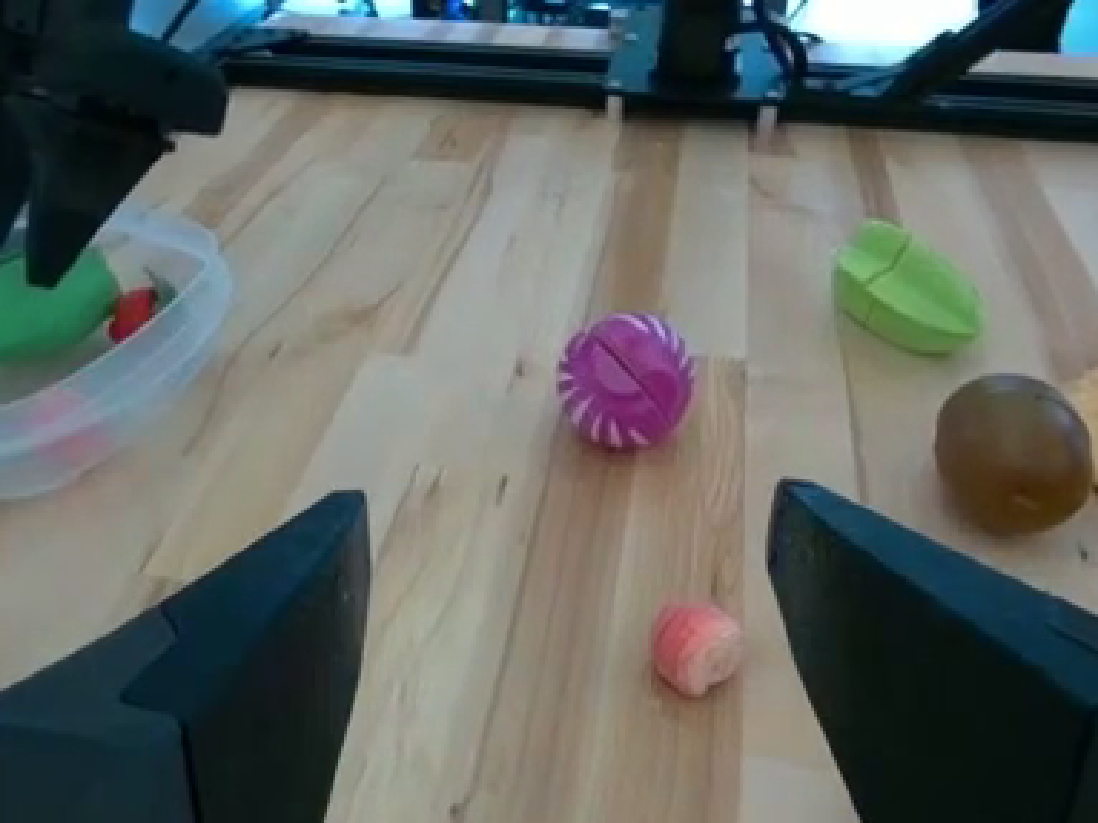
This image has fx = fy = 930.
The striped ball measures 52 mm across.
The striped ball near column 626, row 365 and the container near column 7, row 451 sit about 233 mm from each other.
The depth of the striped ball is 365 mm.
